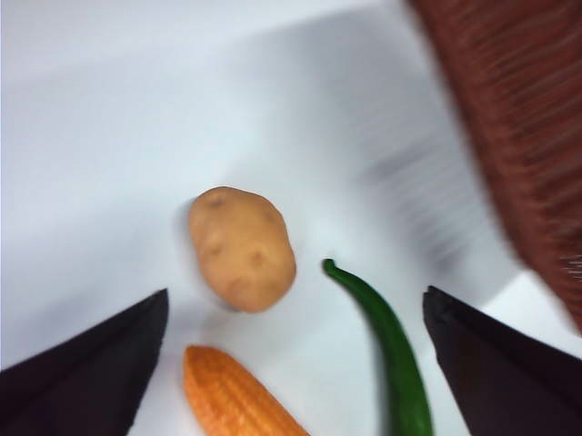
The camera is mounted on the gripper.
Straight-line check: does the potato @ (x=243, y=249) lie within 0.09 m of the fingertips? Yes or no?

No.

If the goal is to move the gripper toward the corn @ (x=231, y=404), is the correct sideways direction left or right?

Left.

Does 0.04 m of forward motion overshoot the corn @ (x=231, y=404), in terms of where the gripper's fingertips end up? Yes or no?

No.

